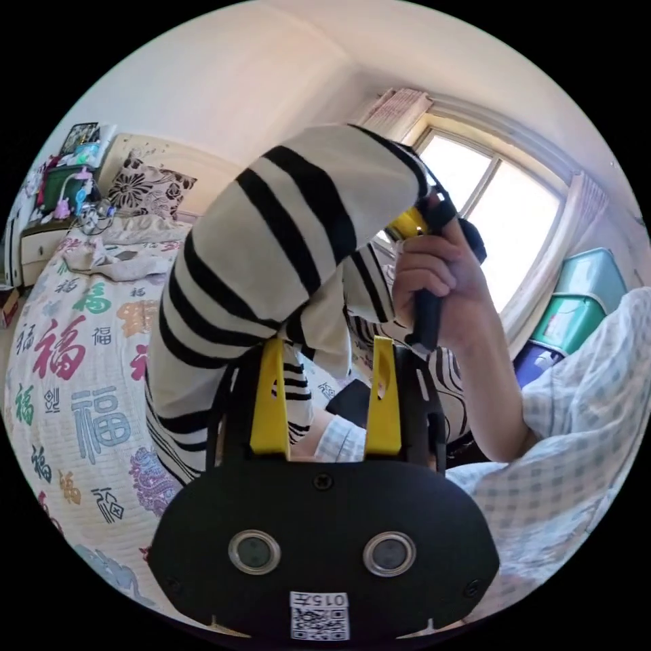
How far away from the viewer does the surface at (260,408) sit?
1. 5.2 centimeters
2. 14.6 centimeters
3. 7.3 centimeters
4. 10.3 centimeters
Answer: 3
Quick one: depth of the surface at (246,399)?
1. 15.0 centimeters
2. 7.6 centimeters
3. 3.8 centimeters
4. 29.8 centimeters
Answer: 2
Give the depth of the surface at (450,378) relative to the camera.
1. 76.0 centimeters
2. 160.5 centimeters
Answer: 1
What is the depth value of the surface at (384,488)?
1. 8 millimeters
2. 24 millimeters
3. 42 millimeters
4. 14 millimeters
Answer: 3
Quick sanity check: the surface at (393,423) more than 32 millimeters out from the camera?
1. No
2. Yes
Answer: 2
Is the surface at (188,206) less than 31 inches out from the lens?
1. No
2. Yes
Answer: 1
